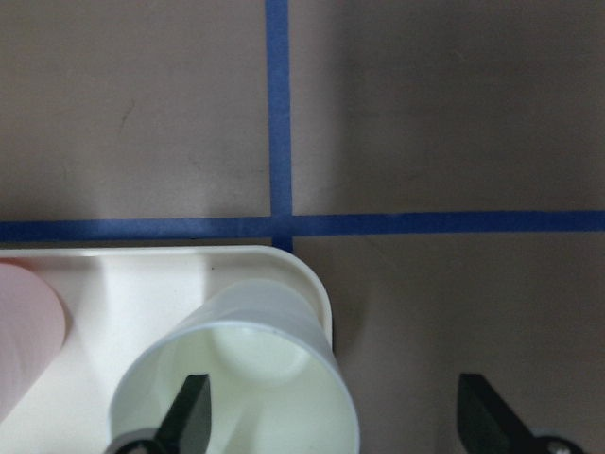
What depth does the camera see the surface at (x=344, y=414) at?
16.0 cm

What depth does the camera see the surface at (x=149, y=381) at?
15.6 cm

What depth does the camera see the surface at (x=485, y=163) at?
20.1 cm

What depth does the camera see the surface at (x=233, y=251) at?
20.2 cm

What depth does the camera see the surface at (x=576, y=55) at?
19.2 cm

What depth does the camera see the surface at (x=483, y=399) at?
12.8 cm

